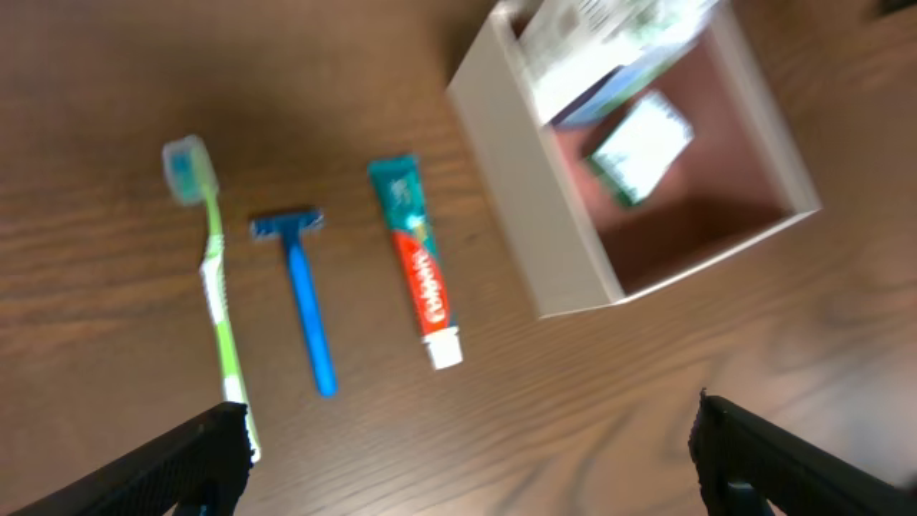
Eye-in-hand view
If the gripper pulled the toothpaste tube sideways toward itself, which way would the toothpaste tube slide, right or left, from the camera's view?
right
Is 'go left' good advice for getting the gripper to the toothpaste tube, judging by the camera view?
yes
